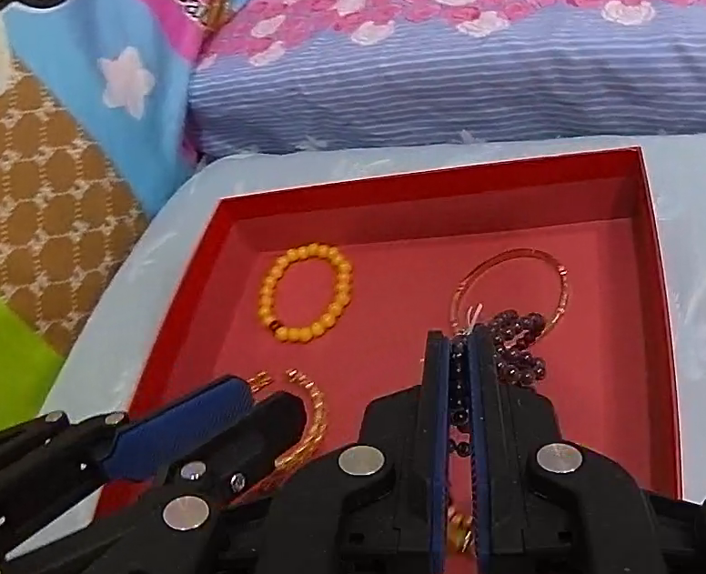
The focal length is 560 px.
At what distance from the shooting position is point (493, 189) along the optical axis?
0.894 feet

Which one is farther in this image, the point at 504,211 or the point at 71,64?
the point at 71,64

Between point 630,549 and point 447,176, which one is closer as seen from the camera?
point 630,549

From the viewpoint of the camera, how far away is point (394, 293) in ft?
0.99

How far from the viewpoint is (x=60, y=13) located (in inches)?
14.53

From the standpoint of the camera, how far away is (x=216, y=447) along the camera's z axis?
0.475ft

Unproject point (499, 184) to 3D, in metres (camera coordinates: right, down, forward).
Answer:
(0.072, -0.050, 0.268)

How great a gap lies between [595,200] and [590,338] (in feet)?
0.24

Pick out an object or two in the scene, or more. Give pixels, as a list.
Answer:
- dark bead string [519, 346]
- thin bangle [512, 291]

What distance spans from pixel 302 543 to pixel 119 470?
0.11m

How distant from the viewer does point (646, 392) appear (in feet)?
0.69

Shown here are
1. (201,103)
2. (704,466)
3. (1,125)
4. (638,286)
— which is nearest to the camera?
(704,466)

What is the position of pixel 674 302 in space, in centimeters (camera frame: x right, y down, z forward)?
(14.5, 1.1, 22.8)

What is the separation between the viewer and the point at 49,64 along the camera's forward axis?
37.0 centimetres

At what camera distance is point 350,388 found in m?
0.28

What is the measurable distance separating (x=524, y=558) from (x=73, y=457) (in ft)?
0.45

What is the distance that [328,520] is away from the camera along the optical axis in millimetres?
73

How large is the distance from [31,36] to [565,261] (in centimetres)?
41.1
